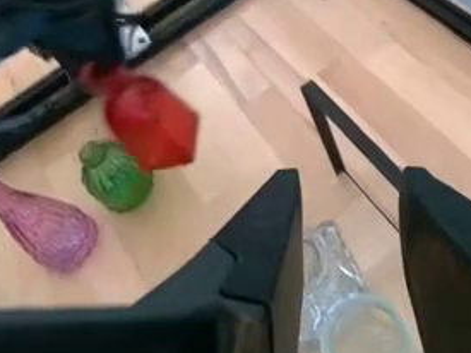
The span of the red vase at (149, 117) from edge to edge is 5.3 cm.
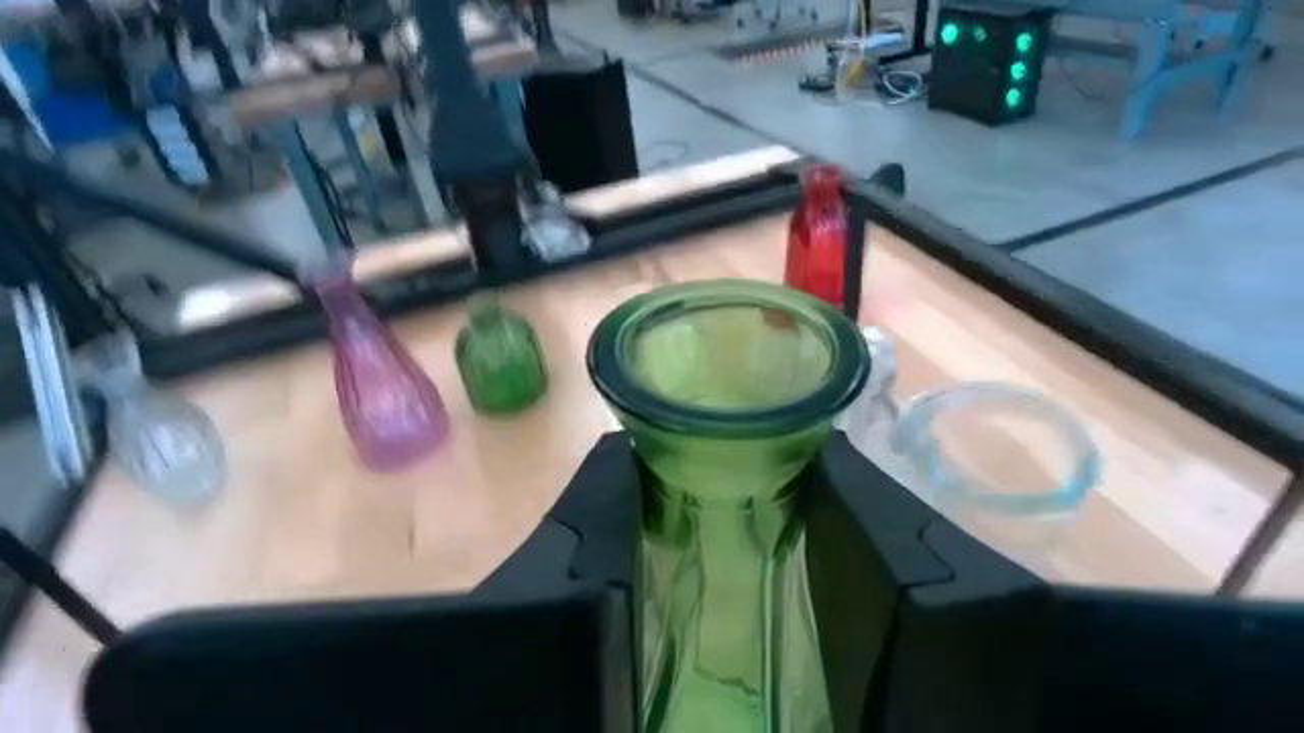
The span of the green vase at (500, 355) from edge to edge is 5.9 cm.
